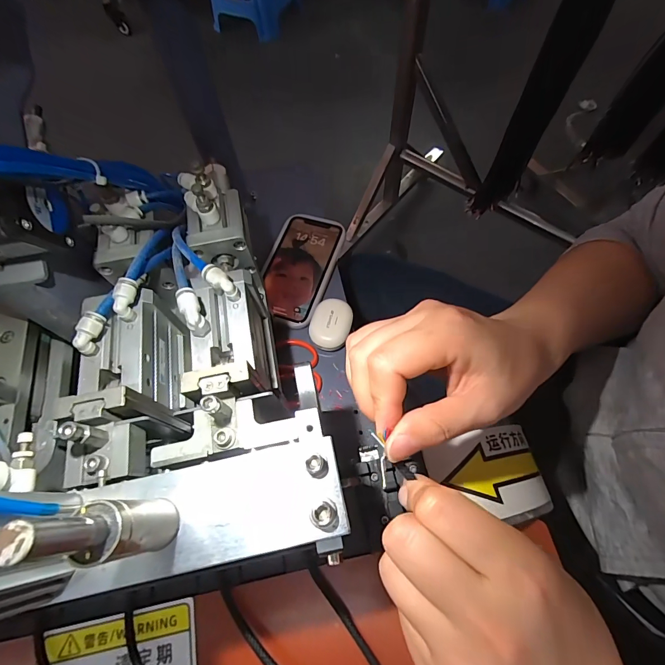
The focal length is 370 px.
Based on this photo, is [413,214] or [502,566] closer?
[502,566]

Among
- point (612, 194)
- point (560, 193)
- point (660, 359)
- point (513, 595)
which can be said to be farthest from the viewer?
point (560, 193)

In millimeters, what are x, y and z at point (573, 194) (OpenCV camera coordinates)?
(767, -440, 1165)

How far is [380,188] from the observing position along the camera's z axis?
3.706ft

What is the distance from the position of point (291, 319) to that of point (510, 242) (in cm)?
108.1

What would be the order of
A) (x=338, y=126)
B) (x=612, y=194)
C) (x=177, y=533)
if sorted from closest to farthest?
(x=177, y=533), (x=612, y=194), (x=338, y=126)

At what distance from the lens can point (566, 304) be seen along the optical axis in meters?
0.244

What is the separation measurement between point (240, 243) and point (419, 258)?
1.090 metres

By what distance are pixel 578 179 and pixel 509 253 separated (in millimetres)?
280

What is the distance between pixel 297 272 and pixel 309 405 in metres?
0.257

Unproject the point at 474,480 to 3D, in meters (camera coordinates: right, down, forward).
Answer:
(0.084, 0.088, 0.217)

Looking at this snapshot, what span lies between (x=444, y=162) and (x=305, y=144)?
90.4cm

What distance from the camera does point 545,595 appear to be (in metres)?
0.126

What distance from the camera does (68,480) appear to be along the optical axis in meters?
0.198

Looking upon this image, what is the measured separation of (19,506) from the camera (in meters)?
0.122

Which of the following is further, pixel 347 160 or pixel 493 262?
pixel 347 160

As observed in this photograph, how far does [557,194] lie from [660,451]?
49.94 inches

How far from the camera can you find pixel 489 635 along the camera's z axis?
4.82 inches

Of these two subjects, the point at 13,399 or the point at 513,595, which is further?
the point at 13,399

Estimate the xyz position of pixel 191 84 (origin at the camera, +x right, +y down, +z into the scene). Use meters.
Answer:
(-0.146, -0.257, 0.381)

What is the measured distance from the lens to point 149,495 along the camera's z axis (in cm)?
15.8

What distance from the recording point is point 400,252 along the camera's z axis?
130.1 centimetres

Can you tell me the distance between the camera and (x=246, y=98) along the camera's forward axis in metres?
1.684
